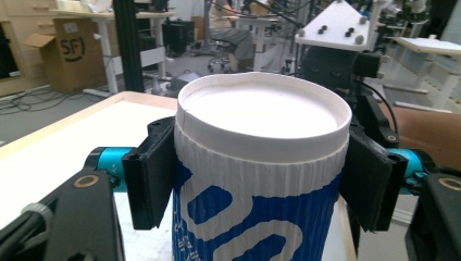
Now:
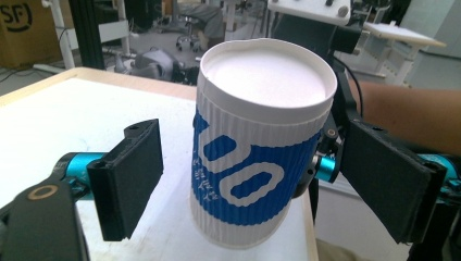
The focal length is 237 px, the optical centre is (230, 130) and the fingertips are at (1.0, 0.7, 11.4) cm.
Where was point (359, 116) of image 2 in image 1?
[394, 133]
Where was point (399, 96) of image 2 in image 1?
[442, 123]
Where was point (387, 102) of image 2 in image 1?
[430, 130]
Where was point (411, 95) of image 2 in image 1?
[455, 122]
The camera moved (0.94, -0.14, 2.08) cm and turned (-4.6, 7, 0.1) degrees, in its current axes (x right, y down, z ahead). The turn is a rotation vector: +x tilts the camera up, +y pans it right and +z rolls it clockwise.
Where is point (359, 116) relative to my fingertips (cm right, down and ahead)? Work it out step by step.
Match in image 1: (394, 133)
Lens distortion: small
With the camera's turn undone = (394, 133) rotated by (4.6, -7, -0.1) degrees = (355, 114)
Shift in x = 355 - 359 = -4 px, too small to triangulate
Depth by eye ≈ 16.9 cm
Right of the camera = (x - centre x) · depth / focal length = (359 - 230) · 16.9 / 237 = 9.2 cm
Down from the camera = (y - centre y) · depth / focal length = (116 - 130) · 16.9 / 237 = -1.0 cm
From the fingertips = (right, down, depth) - fingertips = (9.2, -1.0, 16.9) - (1.0, 0.7, 11.4) = (8.2, -1.7, 5.5) cm
Between the fingers? no
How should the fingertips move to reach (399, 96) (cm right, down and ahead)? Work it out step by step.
Match in image 1: (442, 123)
Lens distortion: small
With the camera's turn undone = (442, 123) rotated by (4.6, -7, -0.1) degrees = (396, 105)
Shift in y = 105 - 96 = 9 px, too small to triangulate
Depth by eye ≈ 26.5 cm
Right of the camera ≈ 19.1 cm
Down from the camera ≈ -3.8 cm
From the fingertips = (right, down, depth) - fingertips = (19.1, -3.8, 26.5) - (1.0, 0.7, 11.4) = (18.1, -4.5, 15.1) cm
Between the fingers? no
